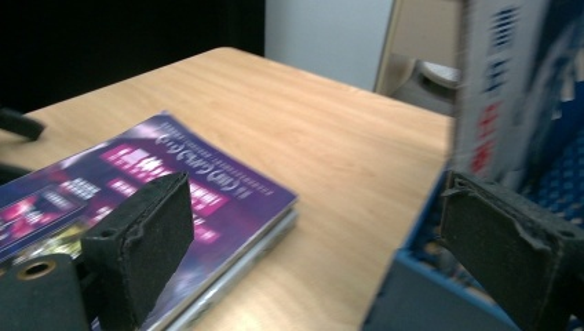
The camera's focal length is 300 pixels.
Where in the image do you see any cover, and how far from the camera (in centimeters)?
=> x=212, y=171, 27 centimeters
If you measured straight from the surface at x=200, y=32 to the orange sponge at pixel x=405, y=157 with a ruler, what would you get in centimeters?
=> Not found.
